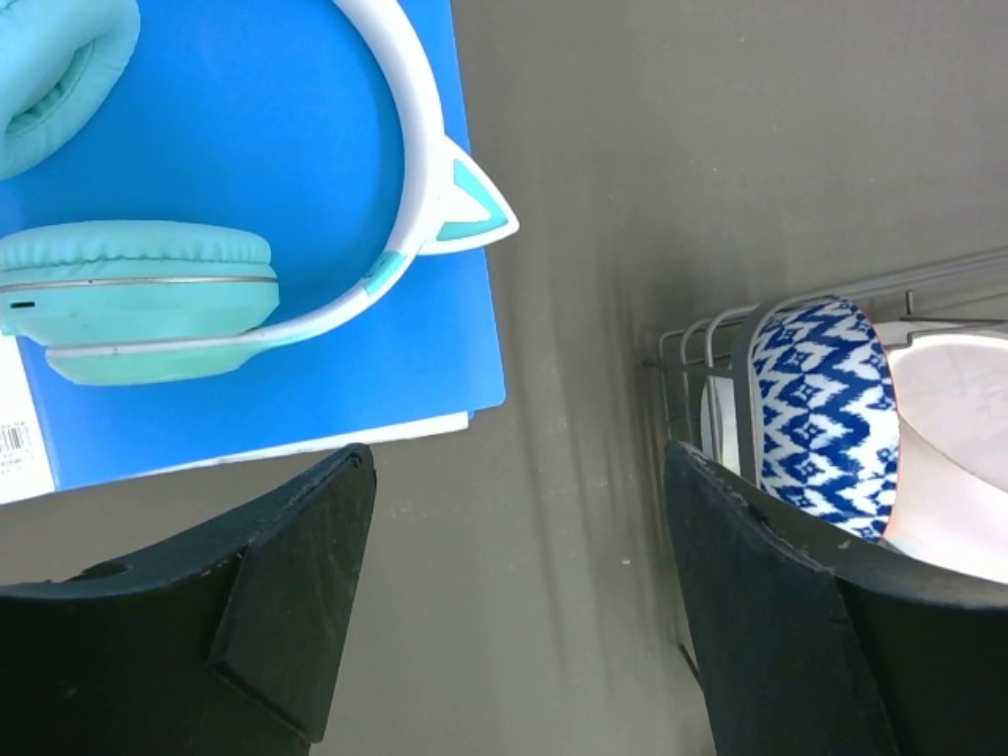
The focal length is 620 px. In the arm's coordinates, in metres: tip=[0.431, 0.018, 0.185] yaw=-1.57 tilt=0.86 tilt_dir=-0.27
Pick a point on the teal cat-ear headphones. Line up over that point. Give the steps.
Teal cat-ear headphones: at (131, 303)
Going straight down, the gripper lands at: (425, 405)
Gap right in the picture ≈ -0.104 m
Gap up in the picture ≈ 0.043 m
Picture right, in the arm's axes = (cos(yaw), sin(yaw)) = (cos(-1.57), sin(-1.57)) = (0.001, -1.000)
Picture up, in the arm's axes = (-sin(yaw), cos(yaw)) = (1.000, 0.001)
Move = gap right × picture right + gap up × picture up = -0.104 × (0.001, -1.000) + 0.043 × (1.000, 0.001) = (0.043, 0.104) m
Target = tip + move = (0.431, 0.018) + (0.043, 0.104) = (0.474, 0.122) m
Length of the move = √(0.043² + 0.104²) = 0.113 m
Already lined up (within 0.02 m)? 0.113 ≥ 0.02, so no
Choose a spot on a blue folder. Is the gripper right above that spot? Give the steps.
Blue folder: at (249, 118)
Going straight down, the gripper lands at: (425, 405)
Gap right in the picture ≈ -0.076 m
Gap up in the picture ≈ 0.128 m
Picture right, in the arm's axes = (cos(yaw), sin(yaw)) = (cos(-1.57), sin(-1.57)) = (0.001, -1.000)
Picture up, in the arm's axes = (-sin(yaw), cos(yaw)) = (1.000, 0.001)
Move = gap right × picture right + gap up × picture up = -0.076 × (0.001, -1.000) + 0.128 × (1.000, 0.001) = (0.128, 0.076) m
Target = tip + move = (0.431, 0.018) + (0.128, 0.076) = (0.559, 0.094) m
Length of the move = √(0.128² + 0.076²) = 0.149 m
Lined up (within 0.02 m)? 0.149 ≥ 0.02, so no
